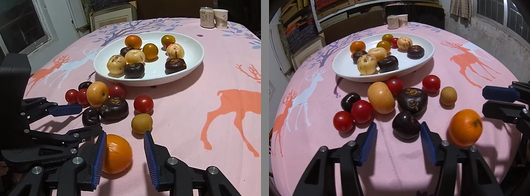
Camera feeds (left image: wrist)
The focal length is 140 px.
[request] Check whether the small brownish fruit seen at (141, 123) measures more than 56 mm from side to side. (Y/N)
[reply] N
[request] What distance separates the small brownish fruit seen at (141, 123) from the camera (mm)?
[reply] 172 mm
[request] depth from camera for the white plate seen at (154, 72)
(Unit: mm)
[reply] 274 mm
